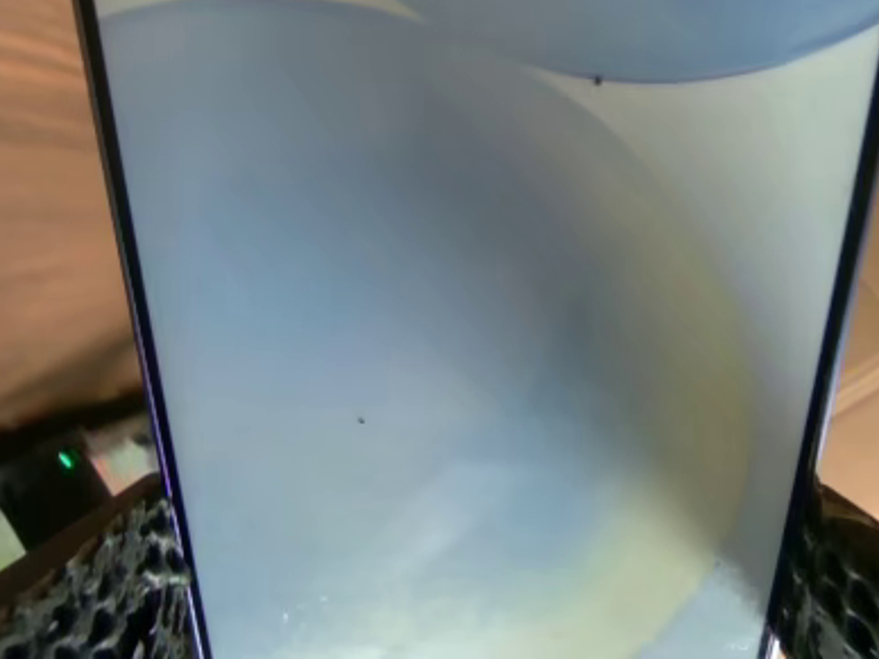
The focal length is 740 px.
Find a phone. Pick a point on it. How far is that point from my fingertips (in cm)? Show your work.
Where the fingertips would meet: pixel (491, 513), depth ≈ 9.5 cm
Phone: pixel (492, 71), depth ≈ 6.7 cm
Ahead = object depth - fingertip depth = 6.7 - 9.5 = -2.8 cm
Right of the fingertips ≈ 0.0 cm
Down from the fingertips ≈ -5.0 cm
Straight-line distance = sqrt(ahead^2 + right^2 + down^2) = sqrt((-2.8)^2 + 0.0^2 + (-5.0)^2) = 5.7 cm
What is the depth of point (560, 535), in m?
0.086
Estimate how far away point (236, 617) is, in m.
0.093
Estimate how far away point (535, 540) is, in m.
0.086
